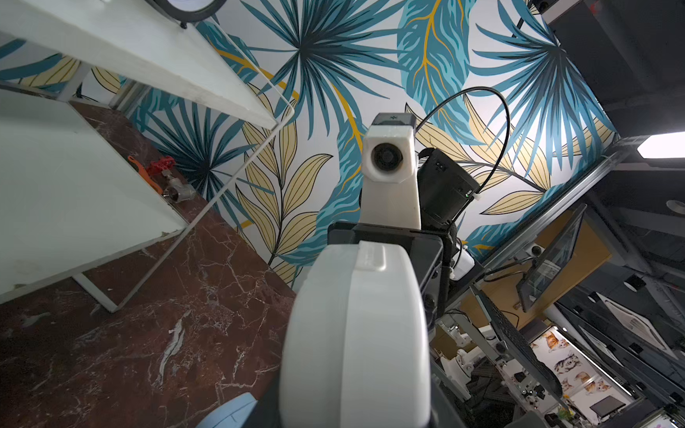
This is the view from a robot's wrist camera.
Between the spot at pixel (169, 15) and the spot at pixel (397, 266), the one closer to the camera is the spot at pixel (397, 266).
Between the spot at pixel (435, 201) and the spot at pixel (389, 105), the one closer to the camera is the spot at pixel (435, 201).
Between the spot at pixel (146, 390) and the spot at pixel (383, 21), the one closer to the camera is the spot at pixel (146, 390).
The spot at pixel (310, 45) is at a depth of 69.7 centimetres.
